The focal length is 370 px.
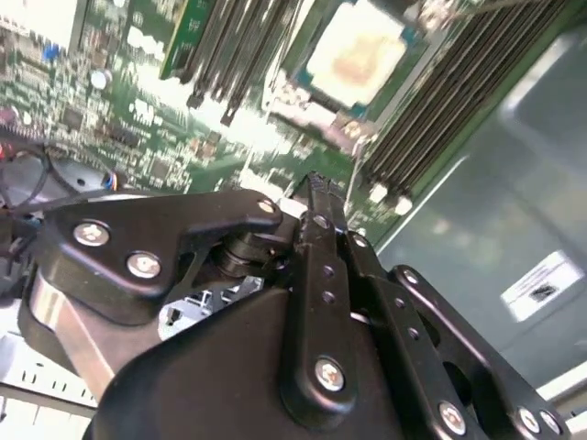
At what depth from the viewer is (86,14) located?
0.19 m

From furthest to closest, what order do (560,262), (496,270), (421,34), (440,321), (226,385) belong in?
(421,34) → (496,270) → (560,262) → (440,321) → (226,385)

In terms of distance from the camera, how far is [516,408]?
0.08 meters

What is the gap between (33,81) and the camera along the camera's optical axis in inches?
8.21

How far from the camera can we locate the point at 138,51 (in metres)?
0.20

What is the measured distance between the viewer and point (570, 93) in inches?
7.09

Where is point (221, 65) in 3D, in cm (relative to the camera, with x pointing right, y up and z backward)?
(-3.9, 8.5, -20.2)

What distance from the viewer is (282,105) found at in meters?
0.21

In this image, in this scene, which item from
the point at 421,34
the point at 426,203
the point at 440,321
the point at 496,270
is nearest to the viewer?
the point at 440,321

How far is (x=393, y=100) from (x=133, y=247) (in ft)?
0.60

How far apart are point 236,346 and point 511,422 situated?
2.44 inches

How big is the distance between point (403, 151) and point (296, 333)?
18.7 cm

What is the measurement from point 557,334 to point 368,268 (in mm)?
83

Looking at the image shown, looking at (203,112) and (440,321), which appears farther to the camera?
(203,112)

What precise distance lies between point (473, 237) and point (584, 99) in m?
0.08

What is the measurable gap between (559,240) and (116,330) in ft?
0.55

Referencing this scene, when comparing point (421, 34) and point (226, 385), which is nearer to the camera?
point (226, 385)

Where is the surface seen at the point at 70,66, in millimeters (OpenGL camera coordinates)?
(-126, 86, -204)

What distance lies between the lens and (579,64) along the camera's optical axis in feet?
0.60

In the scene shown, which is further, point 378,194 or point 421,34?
point 378,194

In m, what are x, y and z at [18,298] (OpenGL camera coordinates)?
(-0.164, -0.048, -0.216)

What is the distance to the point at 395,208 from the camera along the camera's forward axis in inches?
9.92

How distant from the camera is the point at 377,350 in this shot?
3.29 inches
